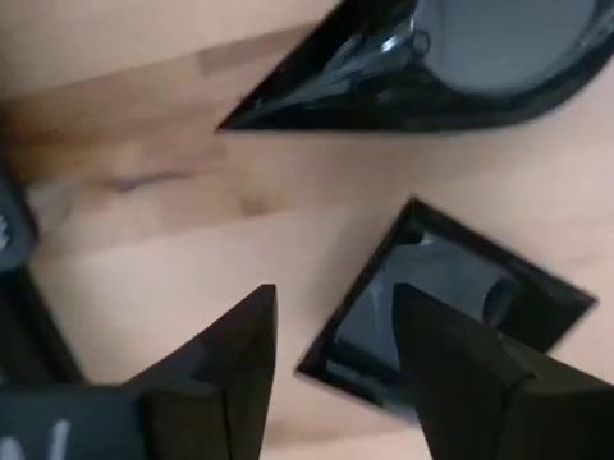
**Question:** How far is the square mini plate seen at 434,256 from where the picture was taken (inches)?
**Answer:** Approximately 4.6 inches.

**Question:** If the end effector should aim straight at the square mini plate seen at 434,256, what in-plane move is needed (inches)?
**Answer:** Right by 1.1 inches, then up by 0.4 inches.

